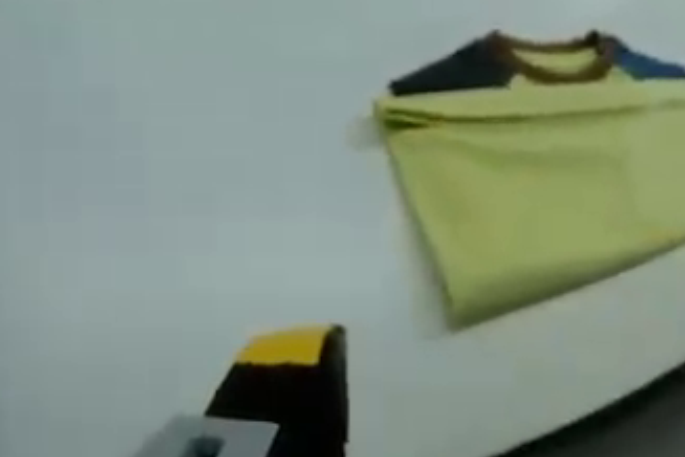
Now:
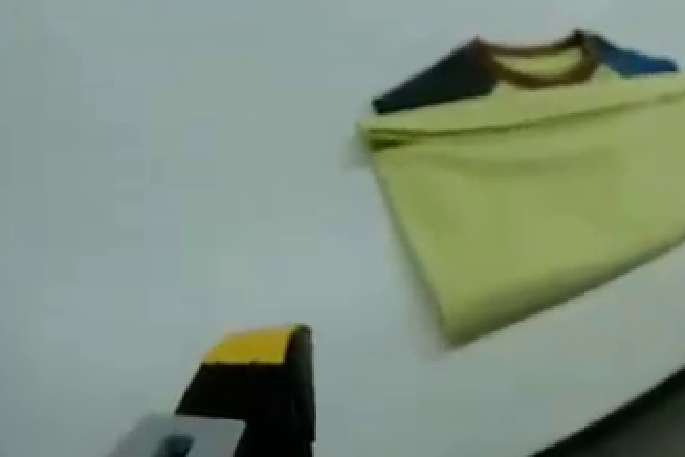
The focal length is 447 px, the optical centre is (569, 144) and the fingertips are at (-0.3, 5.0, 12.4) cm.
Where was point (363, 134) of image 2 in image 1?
[379, 114]
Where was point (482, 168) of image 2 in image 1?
[497, 157]
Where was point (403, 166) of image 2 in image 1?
[417, 150]
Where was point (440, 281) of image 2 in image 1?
[449, 264]
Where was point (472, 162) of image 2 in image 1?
[487, 150]
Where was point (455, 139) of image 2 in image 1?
[471, 126]
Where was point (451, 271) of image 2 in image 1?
[461, 255]
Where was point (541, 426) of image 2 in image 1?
[538, 414]
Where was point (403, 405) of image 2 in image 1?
[402, 386]
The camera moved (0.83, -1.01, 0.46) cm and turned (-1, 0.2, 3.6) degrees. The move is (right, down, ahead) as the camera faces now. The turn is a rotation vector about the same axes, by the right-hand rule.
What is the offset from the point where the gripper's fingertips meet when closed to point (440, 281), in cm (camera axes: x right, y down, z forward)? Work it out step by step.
Same point in image 1: (449, 264)
Lens distortion: too large to triangulate
Estimated depth ≈ 23.6 cm
Right of the camera ≈ -7.2 cm
Down from the camera ≈ 7.7 cm
Offset = (right, down, depth) - fingertips = (-7.2, 7.7, 23.6) - (-0.3, 5.0, 12.4) = (-6.9, 2.7, 11.2) cm
Between the fingers? no
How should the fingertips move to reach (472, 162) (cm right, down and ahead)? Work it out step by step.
Same point in image 1: (487, 150)
Lens distortion: small
With the camera's turn undone = (487, 150) rotated by (1, -0.2, -3.6) degrees = (486, 147)
Parallax in y = 147 - 162 = -15 px
Pixels from centre = 147 - 144 = 3 px
Depth = (focal length * move down - pixels from centre * move ahead) / parallax = (447 * (-1.01) - 3 * 0.46) / (-15) = (-451.47 - 1.38) / (-15) = -452.85 / (-15) = 30.2 cm
Right of the camera = (x - centre x) * depth / focal length = (472 - 569) * 30.2 / 447 = -6.6 cm
Down from the camera = (y - centre y) * depth / focal length = (162 - 144) * 30.2 / 447 = 1.2 cm
Offset = (right, down, depth) - fingertips = (-6.6, 1.2, 30.2) - (-0.3, 5.0, 12.4) = (-6.3, -3.8, 17.8) cm
Between the fingers? no
